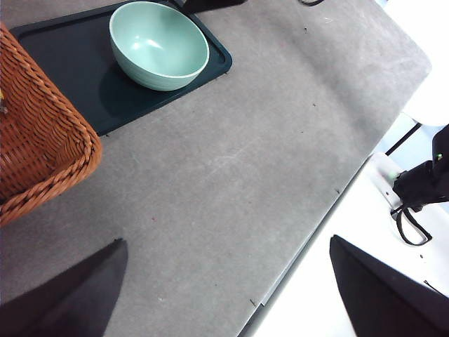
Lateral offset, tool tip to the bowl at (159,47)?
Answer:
left by 9.9 cm
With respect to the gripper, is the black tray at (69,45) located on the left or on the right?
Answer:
left
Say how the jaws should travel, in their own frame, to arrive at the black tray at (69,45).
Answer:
left by 19.9 cm, up by 7.5 cm, forward by 31.8 cm
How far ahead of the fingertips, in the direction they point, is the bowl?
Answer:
approx. 37.2 cm
